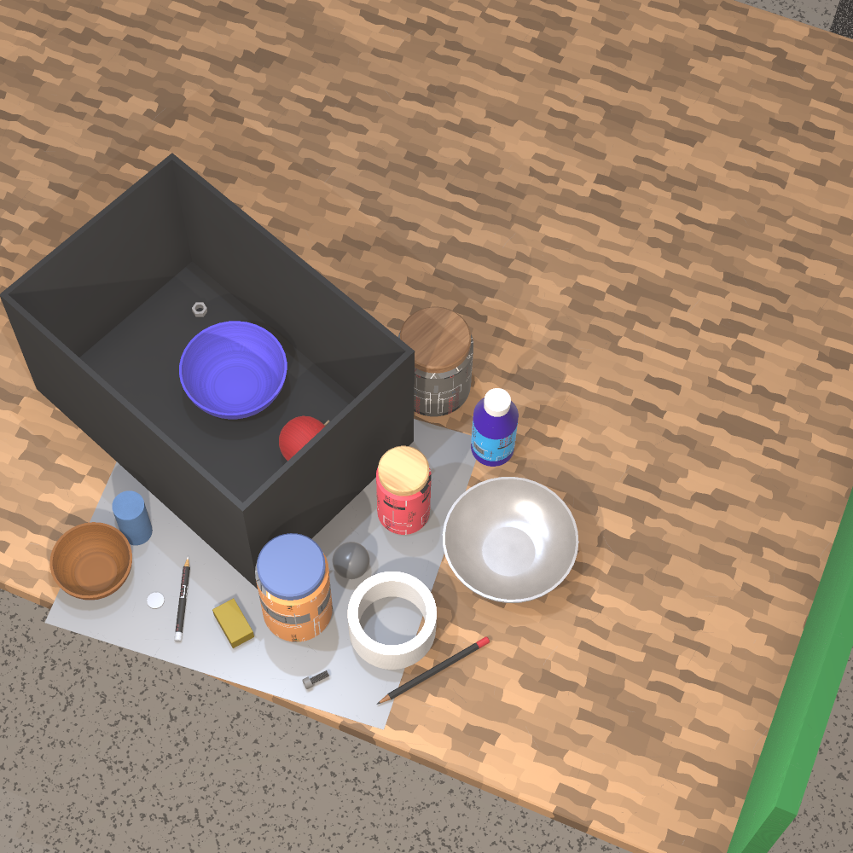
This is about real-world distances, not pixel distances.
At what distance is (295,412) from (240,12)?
620mm

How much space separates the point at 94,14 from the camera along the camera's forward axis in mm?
2373

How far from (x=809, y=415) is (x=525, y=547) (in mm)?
390

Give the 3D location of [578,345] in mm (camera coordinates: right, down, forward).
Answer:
(187, -100, 2150)

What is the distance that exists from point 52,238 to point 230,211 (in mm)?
340

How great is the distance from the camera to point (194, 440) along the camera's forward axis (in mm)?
2081

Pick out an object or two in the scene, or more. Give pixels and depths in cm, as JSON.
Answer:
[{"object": "bowl", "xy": [91, 560], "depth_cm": 200.8}]

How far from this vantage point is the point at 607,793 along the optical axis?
1.898 meters

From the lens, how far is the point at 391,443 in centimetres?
202.7

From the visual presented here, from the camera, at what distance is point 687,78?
2337 mm

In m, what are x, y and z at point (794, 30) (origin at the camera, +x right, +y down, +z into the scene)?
(0.500, -0.538, 2.376)

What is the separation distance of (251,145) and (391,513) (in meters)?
0.584

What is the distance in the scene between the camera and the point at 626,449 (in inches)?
82.14

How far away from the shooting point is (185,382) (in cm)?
207.3

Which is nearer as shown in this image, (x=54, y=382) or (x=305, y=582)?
(x=305, y=582)

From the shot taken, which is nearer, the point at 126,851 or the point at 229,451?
the point at 229,451

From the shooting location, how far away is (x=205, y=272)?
2185 millimetres

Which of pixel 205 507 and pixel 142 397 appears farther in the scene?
pixel 142 397
